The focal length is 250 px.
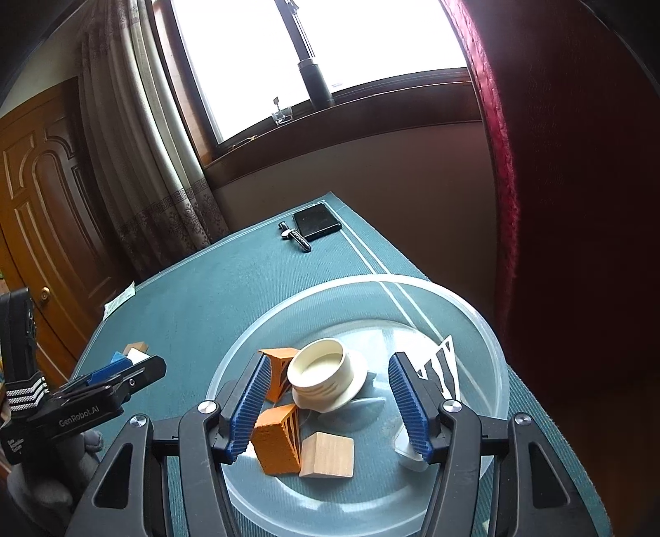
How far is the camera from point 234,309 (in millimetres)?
342

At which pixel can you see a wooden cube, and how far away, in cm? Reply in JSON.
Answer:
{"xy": [327, 454], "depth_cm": 13.9}

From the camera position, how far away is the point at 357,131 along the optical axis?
60.5cm

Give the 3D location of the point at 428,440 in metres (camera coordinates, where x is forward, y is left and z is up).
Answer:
(0.066, -0.031, -0.047)

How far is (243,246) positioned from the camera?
1.751 ft

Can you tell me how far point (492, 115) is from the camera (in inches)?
12.60

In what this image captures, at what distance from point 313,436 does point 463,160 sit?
2.261 ft

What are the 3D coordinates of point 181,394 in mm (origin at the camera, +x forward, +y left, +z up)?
(237, 173, -118)

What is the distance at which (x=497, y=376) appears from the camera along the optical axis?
0.125 meters

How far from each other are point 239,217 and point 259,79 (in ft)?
1.878

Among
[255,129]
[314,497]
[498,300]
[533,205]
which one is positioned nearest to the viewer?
[314,497]

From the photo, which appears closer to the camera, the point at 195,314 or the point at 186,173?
the point at 195,314

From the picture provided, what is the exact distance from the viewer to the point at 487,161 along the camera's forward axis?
510 mm

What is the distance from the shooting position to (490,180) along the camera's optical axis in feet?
1.762

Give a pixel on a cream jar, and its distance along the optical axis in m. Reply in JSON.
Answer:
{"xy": [319, 367], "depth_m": 0.198}

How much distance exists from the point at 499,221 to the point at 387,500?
1.924ft

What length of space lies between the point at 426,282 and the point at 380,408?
11.2cm

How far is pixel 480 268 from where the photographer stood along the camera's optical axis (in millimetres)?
706

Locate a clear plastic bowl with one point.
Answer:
[371, 282]

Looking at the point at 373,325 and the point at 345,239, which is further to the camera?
the point at 345,239
